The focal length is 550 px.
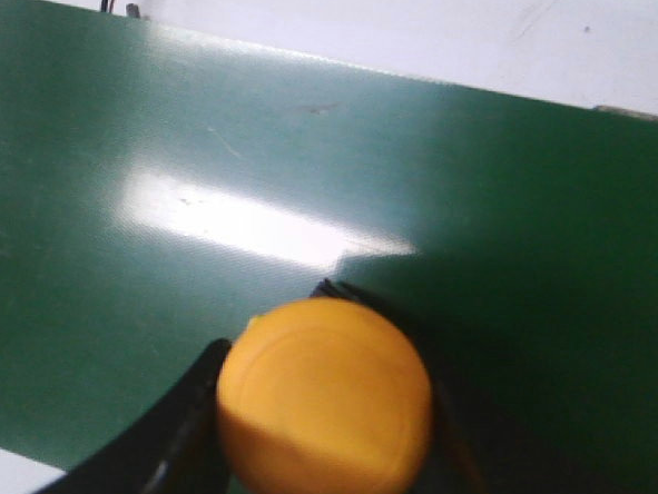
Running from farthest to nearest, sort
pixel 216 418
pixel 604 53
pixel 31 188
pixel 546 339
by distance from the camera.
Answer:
1. pixel 604 53
2. pixel 31 188
3. pixel 546 339
4. pixel 216 418

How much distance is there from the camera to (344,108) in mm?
173

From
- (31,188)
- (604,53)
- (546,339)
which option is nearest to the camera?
(546,339)

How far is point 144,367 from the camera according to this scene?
175 millimetres

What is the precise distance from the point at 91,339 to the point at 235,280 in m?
0.051

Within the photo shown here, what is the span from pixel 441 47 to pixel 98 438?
20.5cm

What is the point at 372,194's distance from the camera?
0.170 meters

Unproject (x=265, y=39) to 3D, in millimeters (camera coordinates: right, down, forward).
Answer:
(-30, -97, 253)

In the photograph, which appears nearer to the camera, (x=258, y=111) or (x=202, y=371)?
(x=202, y=371)

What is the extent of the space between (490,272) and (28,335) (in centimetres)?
14.9

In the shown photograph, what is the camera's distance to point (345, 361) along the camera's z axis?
0.272ft

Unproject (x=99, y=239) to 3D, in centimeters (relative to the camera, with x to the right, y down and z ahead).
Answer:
(-7.6, -0.2, 18.0)

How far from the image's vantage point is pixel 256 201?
175 mm

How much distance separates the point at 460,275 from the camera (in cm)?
16.6

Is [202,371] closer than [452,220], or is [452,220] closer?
[202,371]

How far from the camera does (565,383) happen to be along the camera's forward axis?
16.1cm

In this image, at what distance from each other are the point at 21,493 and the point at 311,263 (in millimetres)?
188

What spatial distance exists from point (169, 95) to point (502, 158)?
0.356 ft

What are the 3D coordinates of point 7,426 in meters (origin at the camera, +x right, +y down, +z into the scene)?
(-0.105, 0.058, 0.179)

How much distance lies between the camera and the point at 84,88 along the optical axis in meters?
0.184

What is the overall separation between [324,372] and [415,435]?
0.054 feet

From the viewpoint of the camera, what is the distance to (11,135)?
0.186 m

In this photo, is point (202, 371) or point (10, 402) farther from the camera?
point (10, 402)
